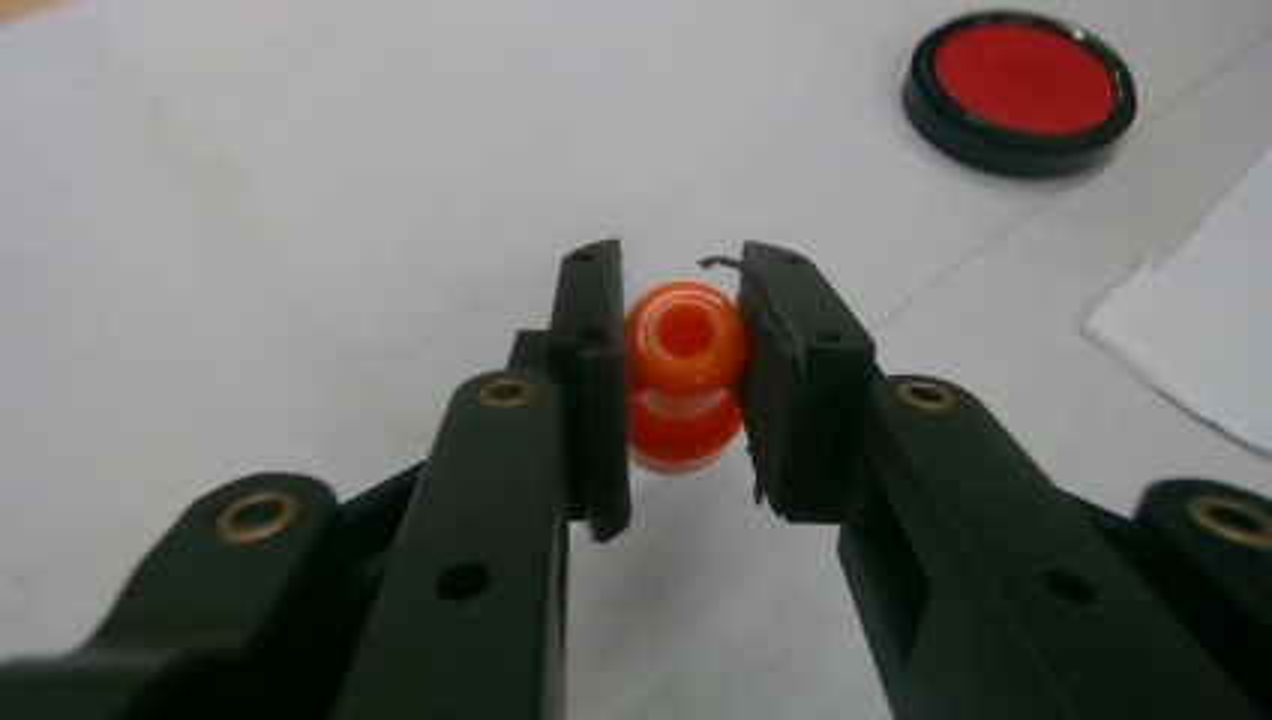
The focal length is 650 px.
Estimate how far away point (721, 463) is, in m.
0.156
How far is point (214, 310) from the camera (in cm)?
17.9
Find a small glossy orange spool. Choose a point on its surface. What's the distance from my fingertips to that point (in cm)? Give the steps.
Where the fingertips would meet: pixel (664, 332), depth ≈ 10.8 cm
Small glossy orange spool: pixel (685, 334), depth ≈ 10.8 cm
Forward = object depth − fingertip depth = 10.8 − 10.8 = 0.0 cm
Right of the fingertips ≈ 0.3 cm
Down from the fingertips ≈ 0.0 cm
Straight-line distance = √(forward² + right² + down²) = √(0.0² + 0.3² + 0.0²) = 0.3 cm
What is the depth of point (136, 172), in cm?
20.5
